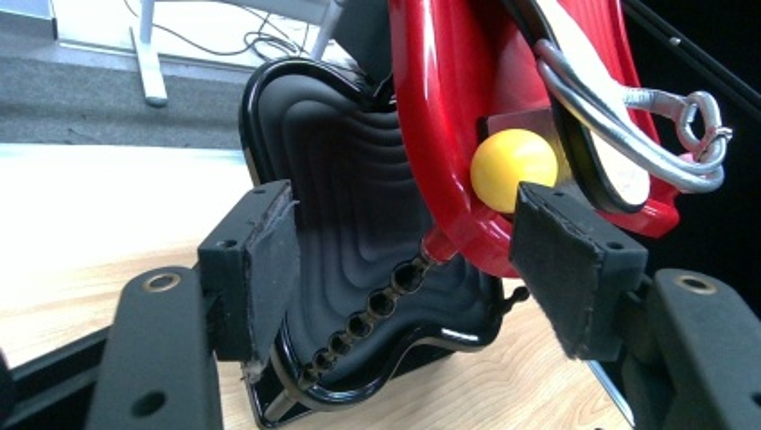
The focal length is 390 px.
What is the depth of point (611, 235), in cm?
7.6
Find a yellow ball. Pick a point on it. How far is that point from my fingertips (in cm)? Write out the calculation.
Where the fingertips would meet: at (397, 198), depth ~ 10.8 cm
Yellow ball: at (514, 158), depth ~ 13.9 cm
Ahead = object depth - fingertip depth = 13.9 - 10.8 = 3.1 cm
Right of the fingertips ~ 4.3 cm
Down from the fingertips ~ -1.6 cm
Total distance = sqrt(ahead**2 + right**2 + down**2) = sqrt(3.1**2 + 4.3**2 + (-1.6)**2) = 5.5 cm
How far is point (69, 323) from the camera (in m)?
0.337
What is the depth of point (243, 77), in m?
1.751
